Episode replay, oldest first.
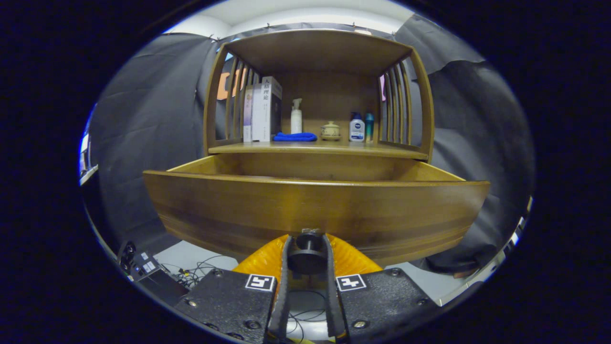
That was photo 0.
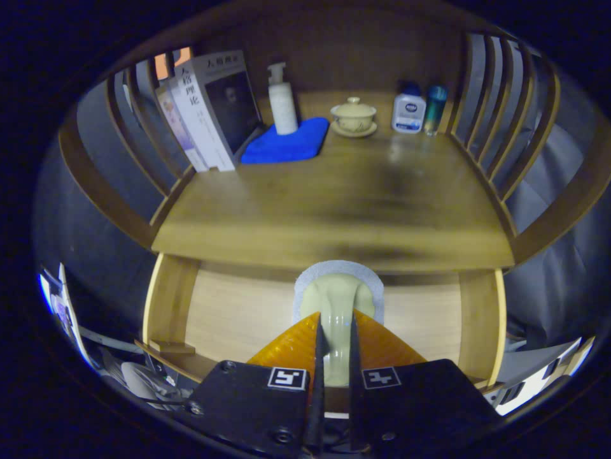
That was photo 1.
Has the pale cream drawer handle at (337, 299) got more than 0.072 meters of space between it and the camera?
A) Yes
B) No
A

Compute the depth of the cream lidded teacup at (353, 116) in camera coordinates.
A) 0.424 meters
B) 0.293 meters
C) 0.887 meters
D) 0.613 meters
B

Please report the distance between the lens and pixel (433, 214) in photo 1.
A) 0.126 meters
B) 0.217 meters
B

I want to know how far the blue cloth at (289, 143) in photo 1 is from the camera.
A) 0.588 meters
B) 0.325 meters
B

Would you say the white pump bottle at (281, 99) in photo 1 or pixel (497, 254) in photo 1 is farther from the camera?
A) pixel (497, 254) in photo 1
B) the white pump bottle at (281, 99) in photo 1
B

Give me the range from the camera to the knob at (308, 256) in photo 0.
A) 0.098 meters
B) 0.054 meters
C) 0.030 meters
A

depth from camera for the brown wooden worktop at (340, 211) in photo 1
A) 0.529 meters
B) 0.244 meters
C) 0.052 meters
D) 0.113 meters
B

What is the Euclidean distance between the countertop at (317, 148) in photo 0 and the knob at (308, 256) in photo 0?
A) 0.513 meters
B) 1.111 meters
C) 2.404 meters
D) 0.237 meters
D

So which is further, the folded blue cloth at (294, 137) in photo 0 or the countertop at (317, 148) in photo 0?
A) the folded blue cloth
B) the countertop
A

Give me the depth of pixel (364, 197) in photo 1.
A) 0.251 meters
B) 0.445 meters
A

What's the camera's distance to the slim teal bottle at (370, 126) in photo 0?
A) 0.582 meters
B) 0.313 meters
A

